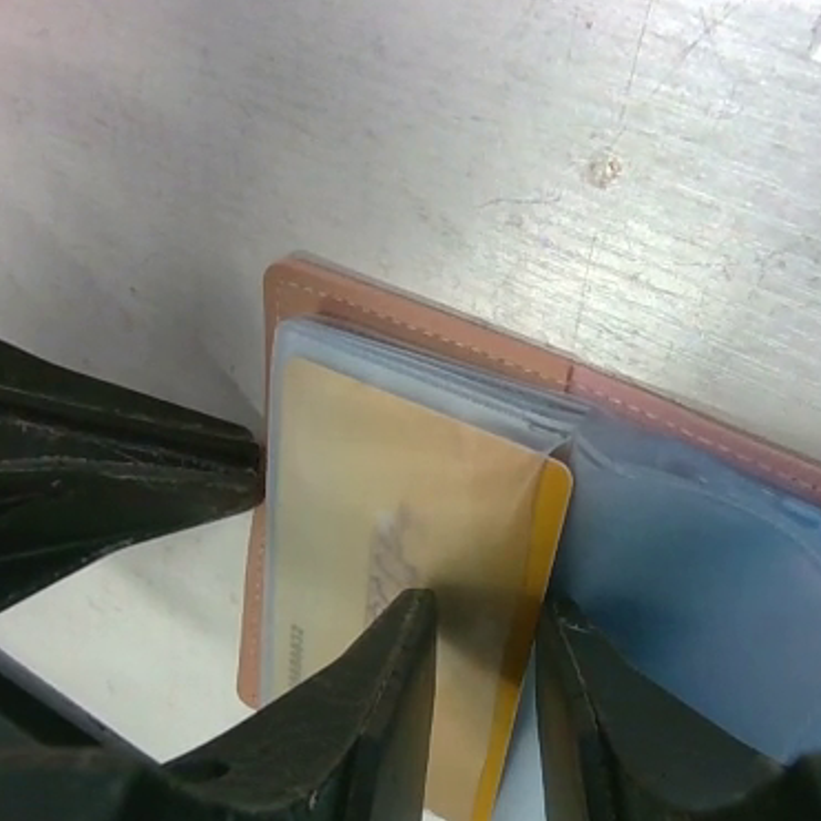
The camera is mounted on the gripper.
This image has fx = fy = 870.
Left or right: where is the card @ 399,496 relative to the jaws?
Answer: The answer is left.
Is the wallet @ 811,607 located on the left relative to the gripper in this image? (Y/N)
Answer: N
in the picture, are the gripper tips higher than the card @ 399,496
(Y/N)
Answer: N.
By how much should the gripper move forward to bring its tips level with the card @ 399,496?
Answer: Approx. 12 mm.
